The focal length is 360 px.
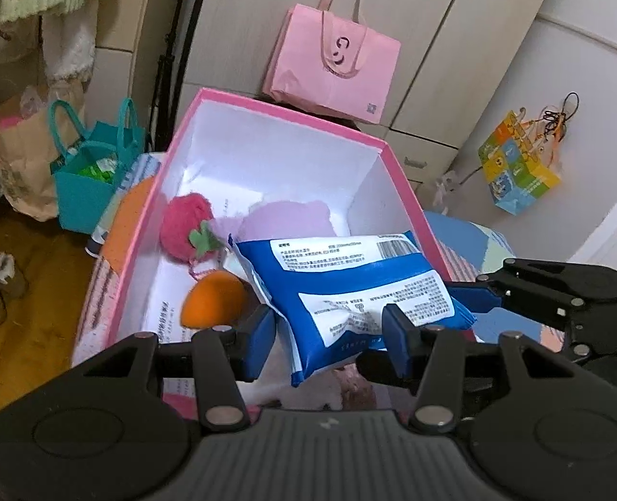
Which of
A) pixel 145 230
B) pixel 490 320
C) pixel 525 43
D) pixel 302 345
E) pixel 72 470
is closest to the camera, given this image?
pixel 72 470

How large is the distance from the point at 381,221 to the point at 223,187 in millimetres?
175

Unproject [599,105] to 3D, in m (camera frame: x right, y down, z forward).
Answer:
(0.821, -0.397, 0.697)

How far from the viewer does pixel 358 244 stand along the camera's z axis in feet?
0.64

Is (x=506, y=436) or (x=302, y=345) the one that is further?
(x=302, y=345)

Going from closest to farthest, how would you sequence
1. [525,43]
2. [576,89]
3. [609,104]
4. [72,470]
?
[72,470] → [609,104] → [576,89] → [525,43]

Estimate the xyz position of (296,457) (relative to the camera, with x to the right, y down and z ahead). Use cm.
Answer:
(-0.2, 3.3, 5.0)

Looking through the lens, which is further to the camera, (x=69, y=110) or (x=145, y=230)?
(x=69, y=110)

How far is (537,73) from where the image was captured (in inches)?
36.58

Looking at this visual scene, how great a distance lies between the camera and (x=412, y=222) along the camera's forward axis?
0.30 metres

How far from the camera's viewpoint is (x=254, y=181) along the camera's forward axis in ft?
1.28

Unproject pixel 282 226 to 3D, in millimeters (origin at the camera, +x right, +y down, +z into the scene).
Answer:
(-19, -18, 262)

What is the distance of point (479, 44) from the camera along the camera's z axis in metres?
0.95

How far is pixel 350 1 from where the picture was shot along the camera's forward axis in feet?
2.65

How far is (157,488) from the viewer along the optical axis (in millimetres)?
41

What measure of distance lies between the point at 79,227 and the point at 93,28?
59.3cm

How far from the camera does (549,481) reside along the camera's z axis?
0.123 ft

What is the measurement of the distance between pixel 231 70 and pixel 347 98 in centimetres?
34.1

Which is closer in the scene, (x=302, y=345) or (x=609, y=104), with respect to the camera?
(x=302, y=345)

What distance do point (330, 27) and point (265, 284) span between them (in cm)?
87.4

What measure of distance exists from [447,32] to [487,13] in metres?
0.17

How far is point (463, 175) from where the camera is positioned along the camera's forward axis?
1.28 metres

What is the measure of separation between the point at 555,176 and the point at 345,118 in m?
0.65
